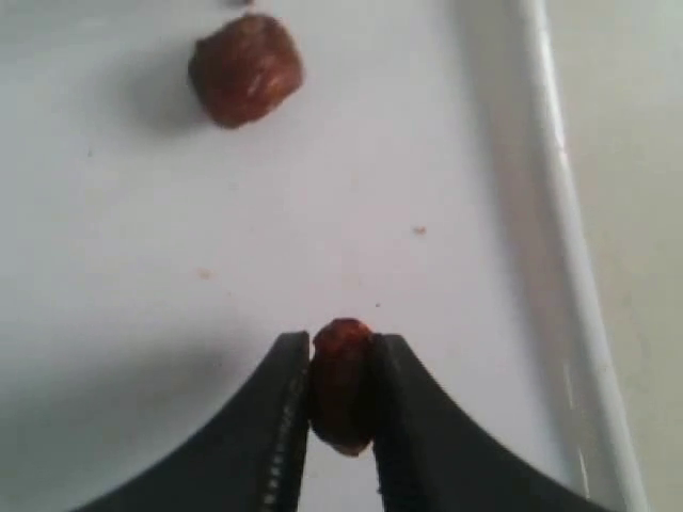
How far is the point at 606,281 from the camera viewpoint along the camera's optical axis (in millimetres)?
165

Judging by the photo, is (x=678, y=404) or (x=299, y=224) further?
(x=678, y=404)

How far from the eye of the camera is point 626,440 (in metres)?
0.178

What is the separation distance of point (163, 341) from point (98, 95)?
0.065m

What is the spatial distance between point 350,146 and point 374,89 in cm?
1.6

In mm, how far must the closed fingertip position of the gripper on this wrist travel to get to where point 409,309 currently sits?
40

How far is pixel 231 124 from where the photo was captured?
0.120 meters

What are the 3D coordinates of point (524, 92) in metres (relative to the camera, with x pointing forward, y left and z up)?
(0.142, -0.050, 0.038)

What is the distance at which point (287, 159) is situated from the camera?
139 millimetres

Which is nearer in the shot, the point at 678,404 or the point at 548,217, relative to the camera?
the point at 548,217

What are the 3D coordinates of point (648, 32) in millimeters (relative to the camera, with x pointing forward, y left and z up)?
(150, -88, 57)

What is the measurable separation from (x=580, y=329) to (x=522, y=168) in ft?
0.174

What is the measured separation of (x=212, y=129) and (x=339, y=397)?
7.3 cm

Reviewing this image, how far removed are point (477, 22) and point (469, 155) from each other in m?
0.034

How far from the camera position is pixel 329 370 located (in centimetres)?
11.2

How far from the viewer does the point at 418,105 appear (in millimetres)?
142

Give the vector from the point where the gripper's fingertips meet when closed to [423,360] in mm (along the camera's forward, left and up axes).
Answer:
(38, -23, -7)

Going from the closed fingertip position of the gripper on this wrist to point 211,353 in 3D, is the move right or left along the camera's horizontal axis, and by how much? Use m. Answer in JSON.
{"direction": "left", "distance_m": 0.037}

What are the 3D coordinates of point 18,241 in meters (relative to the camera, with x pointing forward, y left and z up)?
(0.131, 0.079, -0.002)

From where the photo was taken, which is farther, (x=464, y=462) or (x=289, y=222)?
(x=289, y=222)

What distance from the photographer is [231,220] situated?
0.457 ft

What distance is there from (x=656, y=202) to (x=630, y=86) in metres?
0.036

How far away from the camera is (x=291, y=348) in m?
0.106

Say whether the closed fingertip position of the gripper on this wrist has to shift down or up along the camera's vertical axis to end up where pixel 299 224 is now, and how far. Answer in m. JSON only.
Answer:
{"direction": "up", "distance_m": 0.034}

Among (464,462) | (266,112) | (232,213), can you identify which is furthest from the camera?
(232,213)

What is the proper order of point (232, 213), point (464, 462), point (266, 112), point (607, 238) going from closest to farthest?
1. point (464, 462)
2. point (266, 112)
3. point (232, 213)
4. point (607, 238)

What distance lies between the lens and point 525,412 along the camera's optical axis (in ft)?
0.551
